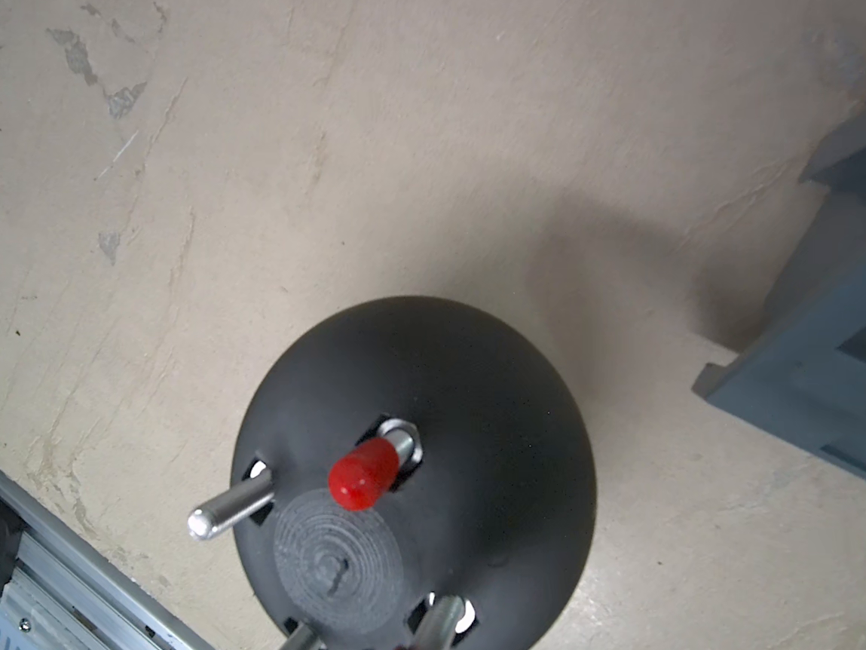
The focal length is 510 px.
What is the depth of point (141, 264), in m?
0.282
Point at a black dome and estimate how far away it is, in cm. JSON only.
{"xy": [497, 419], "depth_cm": 12.7}
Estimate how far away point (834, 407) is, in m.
0.133
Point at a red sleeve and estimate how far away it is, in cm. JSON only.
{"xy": [362, 472], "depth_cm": 9.9}
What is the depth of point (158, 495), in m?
0.305
